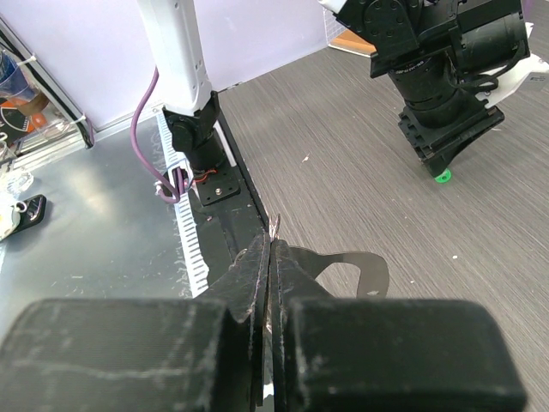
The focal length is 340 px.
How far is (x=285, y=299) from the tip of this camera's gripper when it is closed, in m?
0.070

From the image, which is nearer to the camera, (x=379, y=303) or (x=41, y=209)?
(x=379, y=303)

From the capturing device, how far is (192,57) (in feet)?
1.412

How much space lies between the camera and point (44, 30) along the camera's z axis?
646mm

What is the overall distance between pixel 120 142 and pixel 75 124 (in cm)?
11.8

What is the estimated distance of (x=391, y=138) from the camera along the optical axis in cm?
55.5

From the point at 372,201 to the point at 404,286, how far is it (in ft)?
0.445

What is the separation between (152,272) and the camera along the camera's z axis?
508mm

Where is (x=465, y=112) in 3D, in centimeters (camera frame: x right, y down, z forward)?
(21.6, -10.6, 37.9)

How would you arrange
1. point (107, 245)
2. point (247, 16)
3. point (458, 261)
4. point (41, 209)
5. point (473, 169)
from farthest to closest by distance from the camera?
point (247, 16) > point (41, 209) > point (107, 245) > point (473, 169) > point (458, 261)

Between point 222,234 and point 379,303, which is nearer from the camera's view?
point 379,303

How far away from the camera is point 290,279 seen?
0.309ft

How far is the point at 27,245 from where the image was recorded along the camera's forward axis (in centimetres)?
61.9

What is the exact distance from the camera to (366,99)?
63.3cm

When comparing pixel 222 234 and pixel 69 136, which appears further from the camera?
pixel 69 136

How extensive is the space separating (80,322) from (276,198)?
19.94 inches

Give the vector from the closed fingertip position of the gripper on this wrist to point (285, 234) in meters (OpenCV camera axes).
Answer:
(0.016, 0.025, 0.342)

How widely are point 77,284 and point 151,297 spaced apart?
0.145 metres

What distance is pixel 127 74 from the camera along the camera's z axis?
753mm

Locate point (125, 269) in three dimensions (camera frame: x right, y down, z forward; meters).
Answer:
(-0.235, 0.101, 0.523)

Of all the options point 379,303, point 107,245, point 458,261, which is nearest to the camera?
point 379,303

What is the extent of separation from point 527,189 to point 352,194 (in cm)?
22.7

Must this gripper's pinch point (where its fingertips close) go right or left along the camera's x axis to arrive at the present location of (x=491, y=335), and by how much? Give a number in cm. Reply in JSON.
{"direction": "right", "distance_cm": 2.4}

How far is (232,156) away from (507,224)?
0.444 meters

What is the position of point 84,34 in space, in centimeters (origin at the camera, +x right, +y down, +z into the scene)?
(-38.8, -34.6, 67.3)

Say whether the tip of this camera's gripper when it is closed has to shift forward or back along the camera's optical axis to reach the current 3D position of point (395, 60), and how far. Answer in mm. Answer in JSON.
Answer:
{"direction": "forward", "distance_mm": 175}

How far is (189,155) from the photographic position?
1.869 ft
